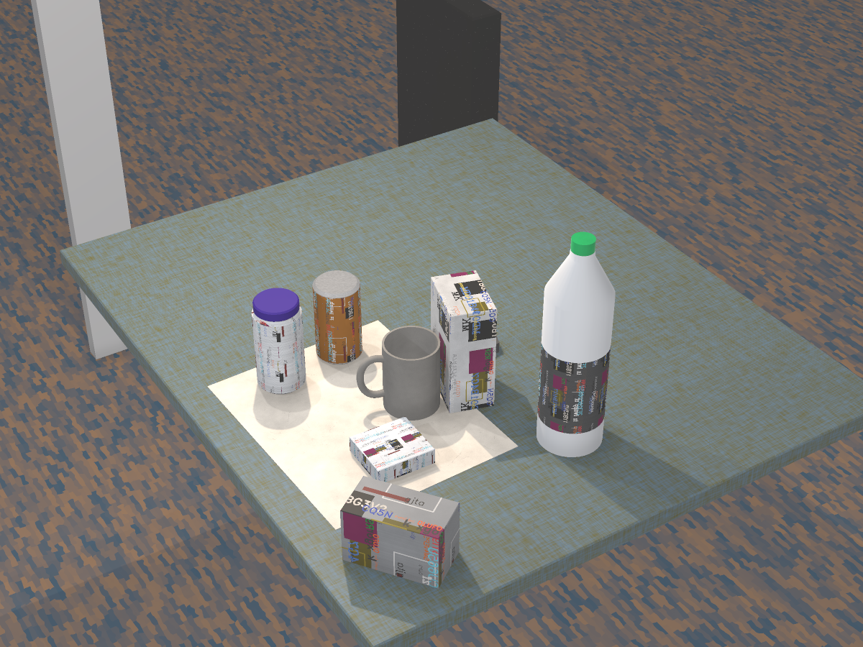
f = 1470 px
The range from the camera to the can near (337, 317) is 6.6 ft.
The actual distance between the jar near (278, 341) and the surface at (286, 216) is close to 1.6 ft.
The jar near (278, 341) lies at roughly 6.4 ft from the camera.
